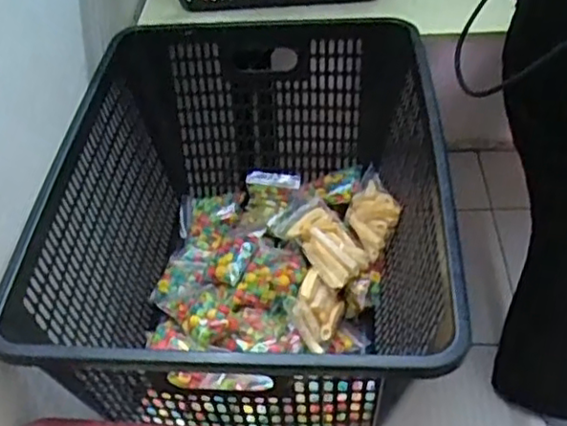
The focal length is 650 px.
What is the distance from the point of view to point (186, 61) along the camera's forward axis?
3.203 ft

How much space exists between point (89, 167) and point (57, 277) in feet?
0.634

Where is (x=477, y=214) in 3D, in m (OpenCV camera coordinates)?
(0.540, 0.006, 1.843)

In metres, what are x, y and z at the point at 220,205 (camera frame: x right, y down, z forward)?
(-0.107, -0.013, 1.091)

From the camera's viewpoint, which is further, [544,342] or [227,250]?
[544,342]

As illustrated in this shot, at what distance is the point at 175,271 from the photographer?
38.69 inches

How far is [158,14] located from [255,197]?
0.331m

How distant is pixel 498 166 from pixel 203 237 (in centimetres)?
111.7

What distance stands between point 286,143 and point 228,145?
94 mm

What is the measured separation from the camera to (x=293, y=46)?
0.944 m

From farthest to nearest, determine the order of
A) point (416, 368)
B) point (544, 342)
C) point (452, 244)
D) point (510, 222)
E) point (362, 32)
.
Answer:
point (510, 222) > point (544, 342) > point (362, 32) > point (452, 244) > point (416, 368)

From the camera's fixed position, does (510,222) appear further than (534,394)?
Yes

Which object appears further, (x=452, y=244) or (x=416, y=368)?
(x=452, y=244)

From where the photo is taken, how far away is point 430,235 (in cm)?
68.8

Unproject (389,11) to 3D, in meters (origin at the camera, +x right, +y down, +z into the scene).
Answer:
(0.150, -0.286, 0.933)

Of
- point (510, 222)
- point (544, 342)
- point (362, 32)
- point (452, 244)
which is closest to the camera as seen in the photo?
point (452, 244)

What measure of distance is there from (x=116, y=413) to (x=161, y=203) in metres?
0.437

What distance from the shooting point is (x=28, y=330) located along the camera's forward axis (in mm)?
630

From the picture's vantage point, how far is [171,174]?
41.78 inches

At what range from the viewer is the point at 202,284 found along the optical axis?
941 mm

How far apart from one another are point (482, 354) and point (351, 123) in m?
0.656

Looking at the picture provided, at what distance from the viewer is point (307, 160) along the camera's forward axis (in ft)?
3.470

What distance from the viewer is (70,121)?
77.3cm
